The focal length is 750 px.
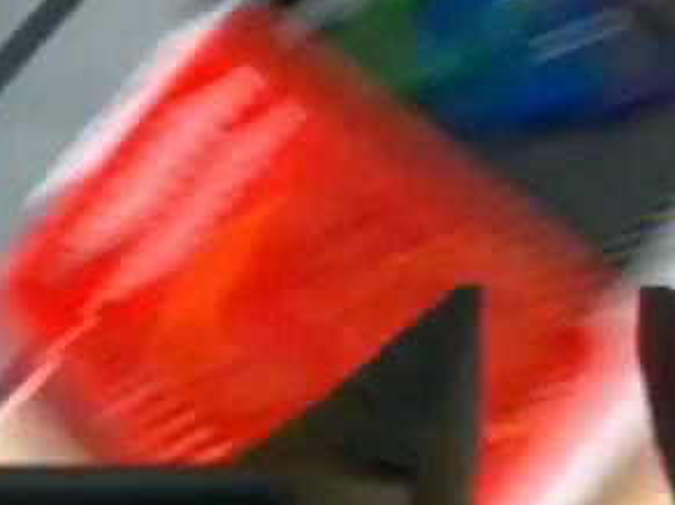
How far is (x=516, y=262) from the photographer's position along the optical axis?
21.9 centimetres

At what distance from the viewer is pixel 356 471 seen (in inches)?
2.40

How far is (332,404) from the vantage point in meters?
0.074

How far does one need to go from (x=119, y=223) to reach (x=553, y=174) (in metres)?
0.139

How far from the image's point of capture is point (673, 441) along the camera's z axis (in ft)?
0.285

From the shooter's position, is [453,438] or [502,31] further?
[502,31]

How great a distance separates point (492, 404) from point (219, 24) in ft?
0.451

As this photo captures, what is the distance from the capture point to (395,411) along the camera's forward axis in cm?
7.1

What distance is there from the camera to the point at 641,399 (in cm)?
34.7

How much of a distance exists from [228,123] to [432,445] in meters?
0.198

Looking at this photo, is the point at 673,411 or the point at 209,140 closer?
the point at 673,411

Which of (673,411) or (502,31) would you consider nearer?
(673,411)

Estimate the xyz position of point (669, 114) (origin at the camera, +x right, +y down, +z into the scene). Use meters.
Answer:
(0.108, -0.045, 0.229)

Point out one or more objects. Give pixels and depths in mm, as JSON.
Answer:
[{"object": "red basket", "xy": [235, 272], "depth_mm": 263}]

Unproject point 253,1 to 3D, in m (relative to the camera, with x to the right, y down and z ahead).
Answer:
(-0.026, -0.081, 0.246)

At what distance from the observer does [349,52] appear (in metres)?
0.265

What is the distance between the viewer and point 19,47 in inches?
63.85

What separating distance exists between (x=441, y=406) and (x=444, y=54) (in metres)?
0.201
